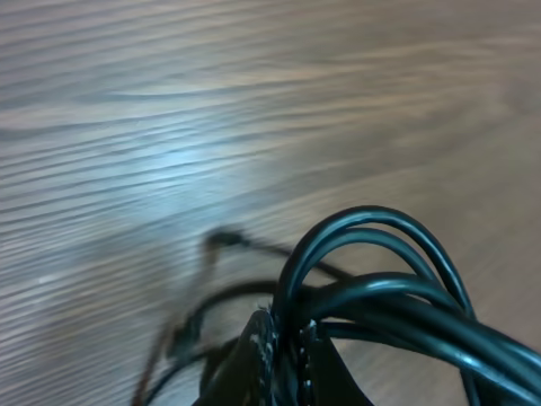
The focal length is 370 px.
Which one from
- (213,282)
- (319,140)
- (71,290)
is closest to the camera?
(71,290)

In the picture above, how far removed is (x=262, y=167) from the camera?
22.5cm

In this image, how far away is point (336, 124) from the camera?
246 millimetres

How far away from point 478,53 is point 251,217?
0.809 feet

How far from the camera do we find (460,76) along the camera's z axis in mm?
290

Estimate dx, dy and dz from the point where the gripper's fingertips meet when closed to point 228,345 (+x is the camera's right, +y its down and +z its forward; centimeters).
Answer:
(-2.8, 4.6, 11.1)

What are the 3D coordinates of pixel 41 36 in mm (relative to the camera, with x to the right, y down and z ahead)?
(-117, -85, 194)

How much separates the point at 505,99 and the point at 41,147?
1.134ft

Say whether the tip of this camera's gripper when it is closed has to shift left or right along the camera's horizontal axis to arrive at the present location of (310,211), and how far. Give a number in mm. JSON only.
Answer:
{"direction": "right", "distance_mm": 21}

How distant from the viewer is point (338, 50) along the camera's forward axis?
253 mm

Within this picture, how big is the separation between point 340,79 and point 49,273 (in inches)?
8.20

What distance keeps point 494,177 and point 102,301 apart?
0.973 ft

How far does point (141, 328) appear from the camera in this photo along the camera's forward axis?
0.193 meters

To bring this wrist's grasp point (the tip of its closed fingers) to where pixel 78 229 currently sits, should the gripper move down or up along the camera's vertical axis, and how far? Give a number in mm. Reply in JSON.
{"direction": "up", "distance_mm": 21}

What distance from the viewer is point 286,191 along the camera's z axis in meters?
0.229

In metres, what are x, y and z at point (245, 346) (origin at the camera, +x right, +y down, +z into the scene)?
(-0.005, 0.029, 0.073)

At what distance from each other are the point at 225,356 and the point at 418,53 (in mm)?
257

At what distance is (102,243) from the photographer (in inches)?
7.55

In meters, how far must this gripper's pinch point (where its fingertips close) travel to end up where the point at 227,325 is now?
0.121

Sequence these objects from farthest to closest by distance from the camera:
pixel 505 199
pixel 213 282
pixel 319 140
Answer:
pixel 505 199 → pixel 319 140 → pixel 213 282

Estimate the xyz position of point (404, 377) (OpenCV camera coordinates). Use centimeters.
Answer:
(9.0, 11.8, 24.1)

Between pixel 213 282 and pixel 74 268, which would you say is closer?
pixel 74 268

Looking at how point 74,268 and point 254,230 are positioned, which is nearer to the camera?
point 74,268

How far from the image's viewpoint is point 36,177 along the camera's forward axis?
0.186 meters

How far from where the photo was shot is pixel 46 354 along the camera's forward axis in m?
0.179

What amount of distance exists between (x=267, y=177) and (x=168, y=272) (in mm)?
79

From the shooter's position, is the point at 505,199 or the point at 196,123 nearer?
the point at 196,123
